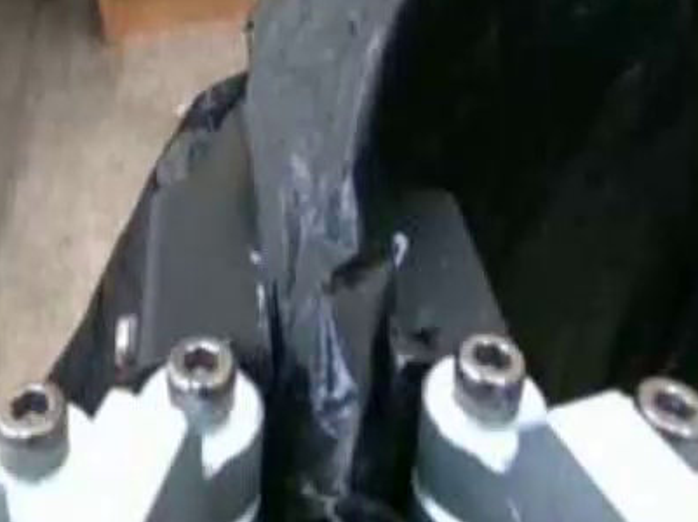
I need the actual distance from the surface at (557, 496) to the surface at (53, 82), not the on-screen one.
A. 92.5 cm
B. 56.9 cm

A

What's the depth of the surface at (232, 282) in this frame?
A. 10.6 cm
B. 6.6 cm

A

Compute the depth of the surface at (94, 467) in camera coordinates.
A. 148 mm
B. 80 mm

B

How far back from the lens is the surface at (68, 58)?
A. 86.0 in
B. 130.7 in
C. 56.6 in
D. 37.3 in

D

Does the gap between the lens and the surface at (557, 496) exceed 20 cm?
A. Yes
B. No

B

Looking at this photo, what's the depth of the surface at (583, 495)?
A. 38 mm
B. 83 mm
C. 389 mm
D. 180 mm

B

